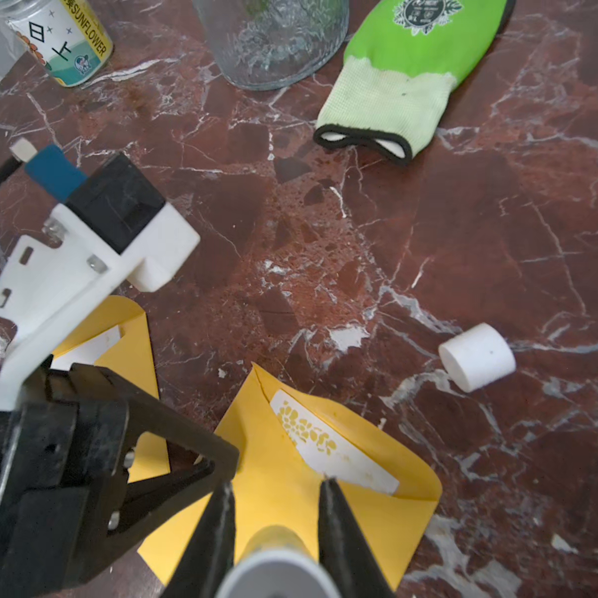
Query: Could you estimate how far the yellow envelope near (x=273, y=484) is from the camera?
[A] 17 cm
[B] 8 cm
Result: [A]
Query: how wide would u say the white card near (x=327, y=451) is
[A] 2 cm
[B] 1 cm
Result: [A]
